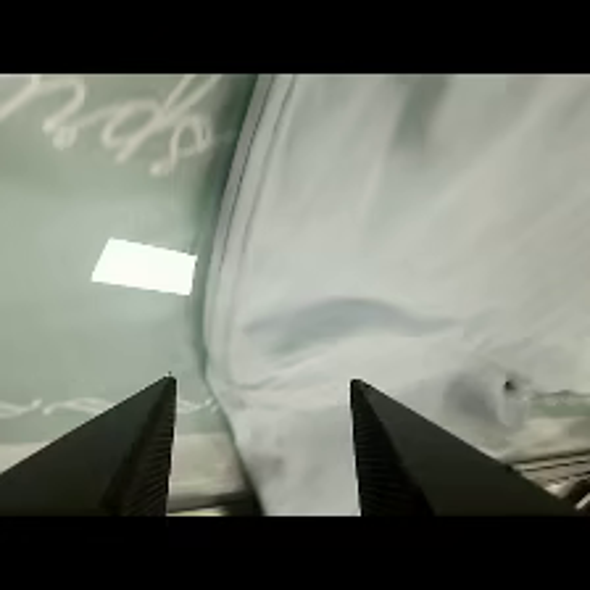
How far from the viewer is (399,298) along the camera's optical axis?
0.280m

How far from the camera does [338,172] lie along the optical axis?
0.216m

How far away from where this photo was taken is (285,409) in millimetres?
290

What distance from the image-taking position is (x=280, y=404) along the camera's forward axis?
285 millimetres

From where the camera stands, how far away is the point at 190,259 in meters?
0.206

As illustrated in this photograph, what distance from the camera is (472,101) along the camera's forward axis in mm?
228

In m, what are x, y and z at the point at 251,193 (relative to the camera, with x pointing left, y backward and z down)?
(0.007, -0.202, -0.036)

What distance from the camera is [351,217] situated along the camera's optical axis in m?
0.233

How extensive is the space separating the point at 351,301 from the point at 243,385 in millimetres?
57

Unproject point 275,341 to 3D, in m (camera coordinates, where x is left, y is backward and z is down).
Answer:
(0.000, -0.254, 0.014)

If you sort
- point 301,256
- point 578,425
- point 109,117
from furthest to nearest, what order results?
point 578,425 → point 301,256 → point 109,117

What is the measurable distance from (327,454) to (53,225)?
0.213 meters

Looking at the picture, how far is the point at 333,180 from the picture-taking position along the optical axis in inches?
8.57

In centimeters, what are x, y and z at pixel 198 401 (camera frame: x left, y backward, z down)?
(3.1, -25.7, 3.9)

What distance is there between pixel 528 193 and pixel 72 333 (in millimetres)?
202

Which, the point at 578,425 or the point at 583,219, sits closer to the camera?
the point at 583,219

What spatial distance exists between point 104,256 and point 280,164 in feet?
0.205

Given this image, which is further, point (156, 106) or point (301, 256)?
point (301, 256)

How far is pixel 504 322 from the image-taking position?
0.343 metres

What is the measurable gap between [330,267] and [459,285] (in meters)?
0.084

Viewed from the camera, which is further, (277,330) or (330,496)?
(330,496)

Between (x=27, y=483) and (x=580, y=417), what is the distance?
1.709 ft

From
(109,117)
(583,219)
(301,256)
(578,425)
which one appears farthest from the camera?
(578,425)
